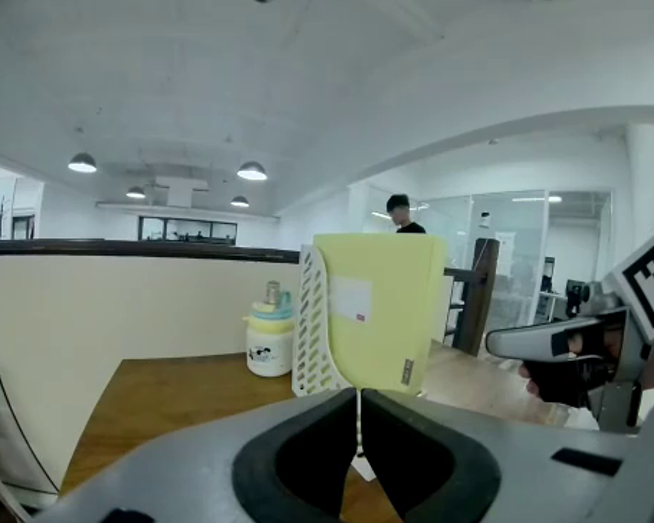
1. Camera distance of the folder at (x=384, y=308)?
Depth: 25 centimeters.
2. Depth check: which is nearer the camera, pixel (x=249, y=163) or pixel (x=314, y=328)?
That's pixel (x=314, y=328).
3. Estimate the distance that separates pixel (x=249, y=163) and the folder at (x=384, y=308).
Estimated: 381 centimeters.
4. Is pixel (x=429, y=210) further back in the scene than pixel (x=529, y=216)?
yes
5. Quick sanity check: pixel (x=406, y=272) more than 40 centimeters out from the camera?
no
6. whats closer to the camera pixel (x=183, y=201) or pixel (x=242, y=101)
Pixel (x=242, y=101) is in front.
